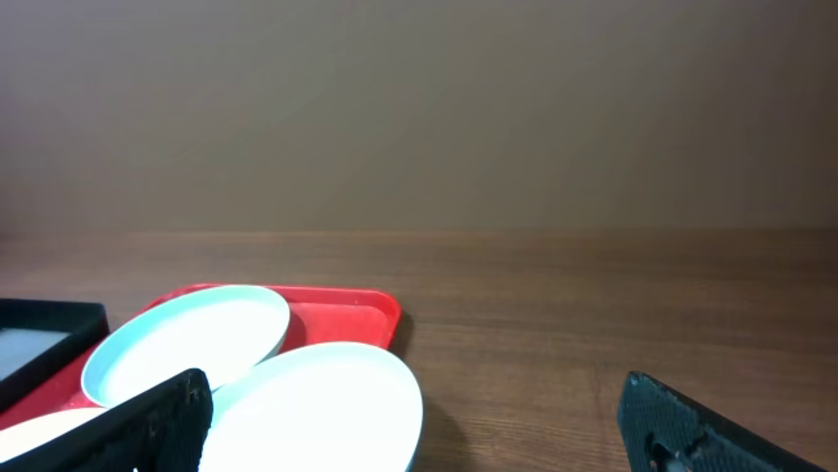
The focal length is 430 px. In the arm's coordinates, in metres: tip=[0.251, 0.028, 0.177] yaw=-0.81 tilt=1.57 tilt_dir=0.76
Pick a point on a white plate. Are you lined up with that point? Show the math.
White plate: at (216, 328)
Where the gripper would land, going straight down: below the image
Gap right in the image: about -0.229 m
Gap up in the image: about 0.291 m
Image right, in the arm's axes = (cos(yaw), sin(yaw)) = (cos(-0.81), sin(-0.81)) = (0.689, -0.724)
Image up, in the arm's axes = (-sin(yaw), cos(yaw)) = (0.724, 0.689)
Move = gap right * image right + gap up * image up = -0.229 * (0.689, -0.724) + 0.291 * (0.724, 0.689) = (0.053, 0.366) m
Goal = tip + move = (0.251, 0.028) + (0.053, 0.366) = (0.304, 0.394) m
Distance to move = sqrt(0.053^2 + 0.366^2) = 0.370 m
Lined up (within 0.02 m)? 0.370 >= 0.02, so no
